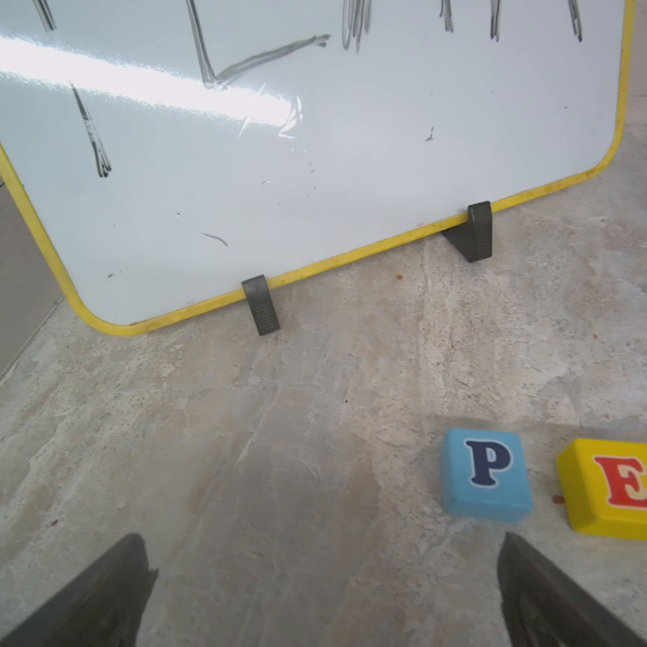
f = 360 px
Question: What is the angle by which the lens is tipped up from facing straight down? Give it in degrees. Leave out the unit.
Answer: 40

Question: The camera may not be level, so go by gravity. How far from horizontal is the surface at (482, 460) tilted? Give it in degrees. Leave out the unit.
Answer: 0

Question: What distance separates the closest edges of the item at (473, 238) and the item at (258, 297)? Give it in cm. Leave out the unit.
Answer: 12.0

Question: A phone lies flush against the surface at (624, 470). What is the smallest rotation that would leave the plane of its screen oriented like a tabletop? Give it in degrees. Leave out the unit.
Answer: 3

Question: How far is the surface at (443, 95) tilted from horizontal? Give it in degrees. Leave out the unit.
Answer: 62

